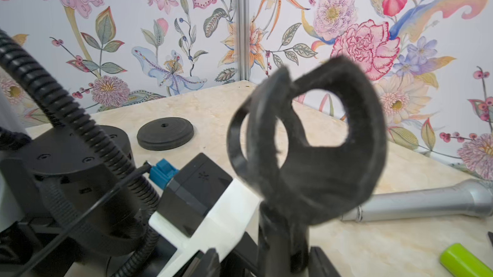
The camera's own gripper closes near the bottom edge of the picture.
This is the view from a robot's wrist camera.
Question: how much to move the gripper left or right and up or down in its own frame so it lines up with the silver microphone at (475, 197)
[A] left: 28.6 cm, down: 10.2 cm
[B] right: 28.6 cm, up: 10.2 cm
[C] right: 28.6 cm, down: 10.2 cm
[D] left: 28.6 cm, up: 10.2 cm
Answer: C

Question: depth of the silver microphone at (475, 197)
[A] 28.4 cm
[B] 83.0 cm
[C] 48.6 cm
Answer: A

